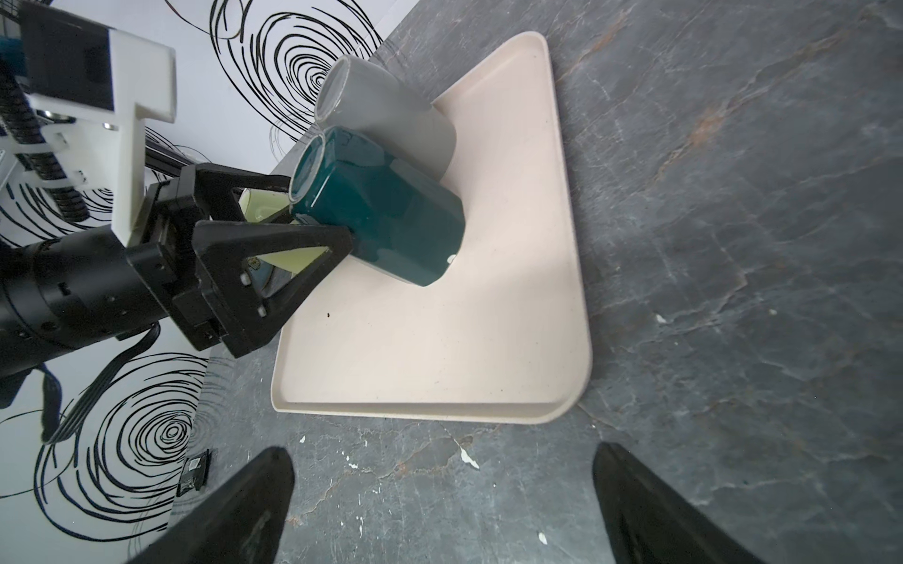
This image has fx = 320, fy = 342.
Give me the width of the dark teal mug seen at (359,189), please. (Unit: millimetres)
Around 66 millimetres, I'd say.
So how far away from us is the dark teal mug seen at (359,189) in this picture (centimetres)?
19.7 centimetres or so.
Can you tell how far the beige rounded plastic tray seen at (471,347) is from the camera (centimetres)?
Close to 21.7 centimetres.
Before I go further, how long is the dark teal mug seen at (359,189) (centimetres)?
Roughly 12.4 centimetres at its longest.
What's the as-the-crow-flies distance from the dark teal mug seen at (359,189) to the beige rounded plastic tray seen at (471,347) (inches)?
It's about 4.8 inches.
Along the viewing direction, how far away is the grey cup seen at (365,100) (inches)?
Maybe 9.1 inches.
